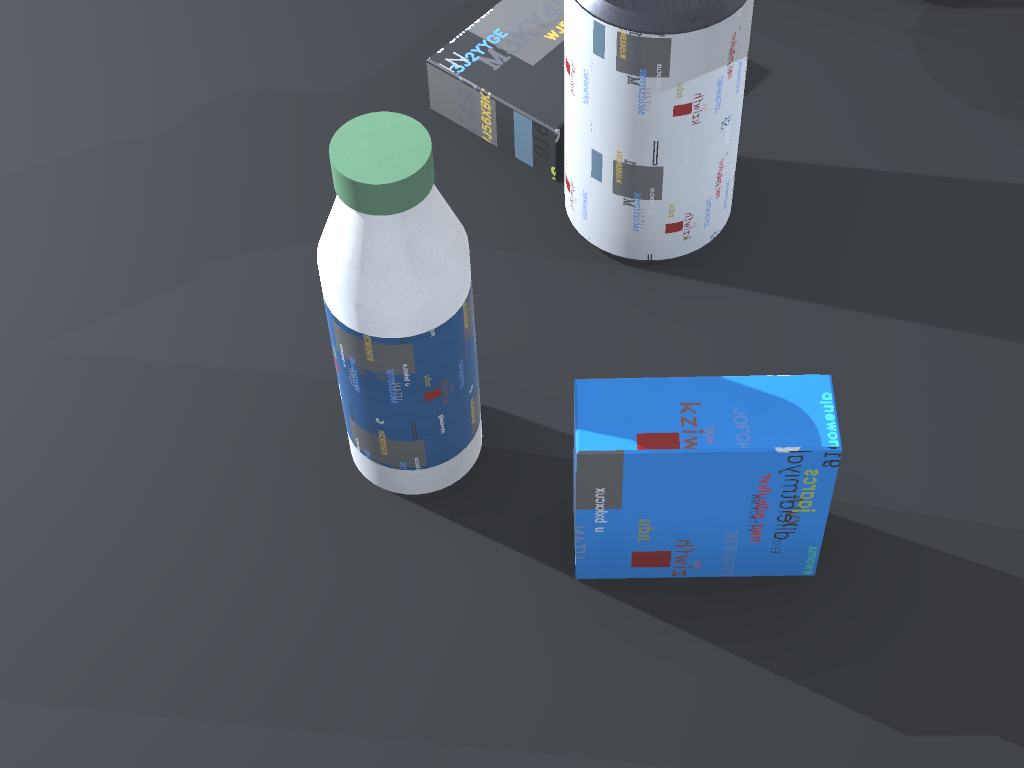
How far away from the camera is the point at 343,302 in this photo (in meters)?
0.519

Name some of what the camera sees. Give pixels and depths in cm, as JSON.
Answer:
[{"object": "bottle", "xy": [399, 309], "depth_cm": 51.4}]

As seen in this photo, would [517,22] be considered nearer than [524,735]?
No

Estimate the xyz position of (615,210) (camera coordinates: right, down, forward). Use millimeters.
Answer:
(39, -65, 633)

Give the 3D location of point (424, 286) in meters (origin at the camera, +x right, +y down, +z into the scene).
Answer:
(-0.026, -0.030, 0.512)

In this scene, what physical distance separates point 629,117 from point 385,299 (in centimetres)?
13.3

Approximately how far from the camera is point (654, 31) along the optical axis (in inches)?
22.09

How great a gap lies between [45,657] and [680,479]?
0.714 feet

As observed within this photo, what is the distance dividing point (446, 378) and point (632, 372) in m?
0.100

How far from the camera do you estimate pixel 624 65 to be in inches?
22.67

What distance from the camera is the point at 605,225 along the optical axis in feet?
2.109

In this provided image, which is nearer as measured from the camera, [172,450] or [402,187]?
[402,187]

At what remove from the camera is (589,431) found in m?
0.516

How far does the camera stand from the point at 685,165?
61.2 centimetres

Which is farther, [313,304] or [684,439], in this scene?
[313,304]

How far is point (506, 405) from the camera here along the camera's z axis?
616mm

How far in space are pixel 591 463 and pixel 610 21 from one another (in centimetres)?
15.4

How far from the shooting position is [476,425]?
0.588 meters
